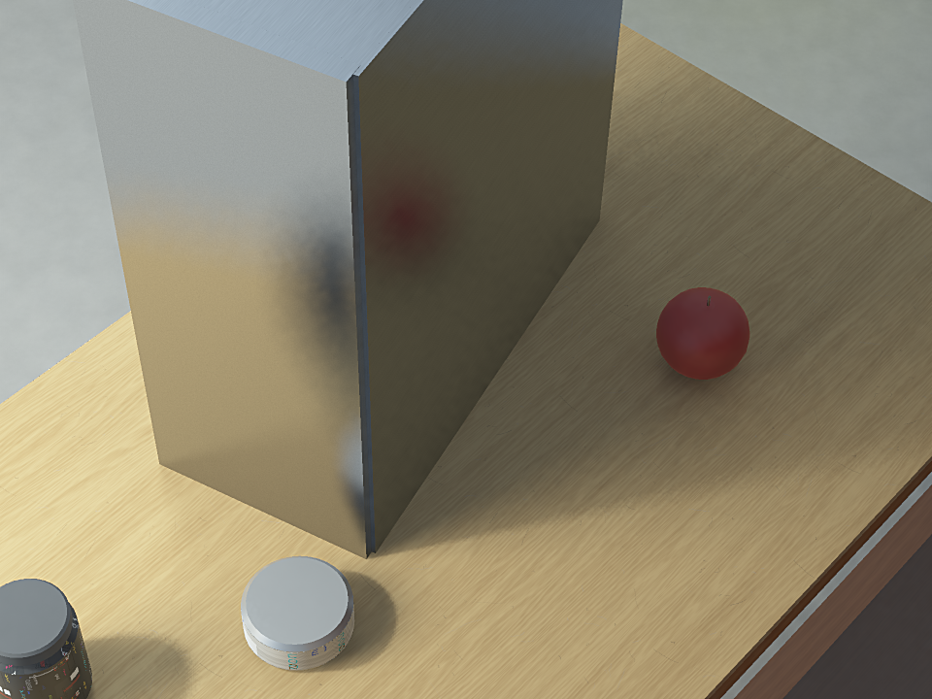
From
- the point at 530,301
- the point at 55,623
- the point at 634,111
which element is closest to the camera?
the point at 55,623

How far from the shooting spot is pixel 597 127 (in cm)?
155.1

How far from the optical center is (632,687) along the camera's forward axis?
135.9cm

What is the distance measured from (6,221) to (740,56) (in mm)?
1184

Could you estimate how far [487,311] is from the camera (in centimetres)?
146.2

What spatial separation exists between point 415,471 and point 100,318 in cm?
119.3

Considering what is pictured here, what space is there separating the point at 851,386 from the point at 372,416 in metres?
0.472

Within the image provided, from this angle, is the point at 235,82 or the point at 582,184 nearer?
the point at 235,82

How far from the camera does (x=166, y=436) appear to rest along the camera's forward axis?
4.747ft

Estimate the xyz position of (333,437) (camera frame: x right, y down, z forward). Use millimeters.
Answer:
(-97, 64, 1326)

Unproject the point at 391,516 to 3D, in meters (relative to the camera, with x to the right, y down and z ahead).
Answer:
(-0.059, 0.133, 1.435)

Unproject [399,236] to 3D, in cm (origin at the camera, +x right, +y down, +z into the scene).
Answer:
(-4.5, -7.6, 121.4)

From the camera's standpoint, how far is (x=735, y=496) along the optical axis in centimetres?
147.5

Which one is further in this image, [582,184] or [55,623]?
[582,184]

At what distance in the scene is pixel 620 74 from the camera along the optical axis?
1.808 metres

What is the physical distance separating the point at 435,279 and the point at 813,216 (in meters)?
0.511

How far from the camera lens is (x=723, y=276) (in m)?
1.633

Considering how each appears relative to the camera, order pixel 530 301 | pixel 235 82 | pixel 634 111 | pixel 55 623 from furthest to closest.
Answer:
pixel 634 111
pixel 530 301
pixel 55 623
pixel 235 82

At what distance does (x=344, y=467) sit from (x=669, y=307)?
34.1cm

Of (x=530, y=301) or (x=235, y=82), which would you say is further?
(x=530, y=301)

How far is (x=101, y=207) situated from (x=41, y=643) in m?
1.493

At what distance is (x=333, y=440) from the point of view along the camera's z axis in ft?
4.359

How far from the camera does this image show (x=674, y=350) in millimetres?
1516
